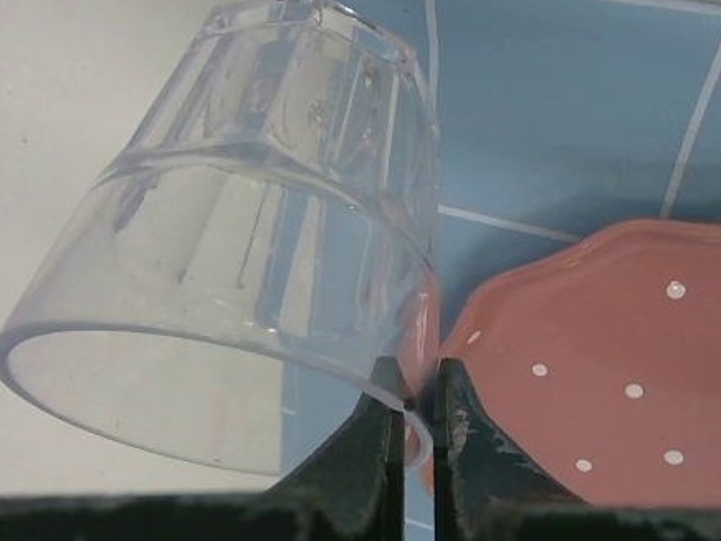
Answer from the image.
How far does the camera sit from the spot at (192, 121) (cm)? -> roughly 13.3 centimeters
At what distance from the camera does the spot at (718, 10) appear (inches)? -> roughly 6.4 inches
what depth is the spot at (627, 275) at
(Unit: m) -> roughly 0.203 meters
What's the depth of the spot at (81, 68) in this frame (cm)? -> roughly 26.2 centimeters
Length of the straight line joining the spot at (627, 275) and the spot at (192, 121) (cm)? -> roughly 14.3 centimeters
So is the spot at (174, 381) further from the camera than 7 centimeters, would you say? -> yes
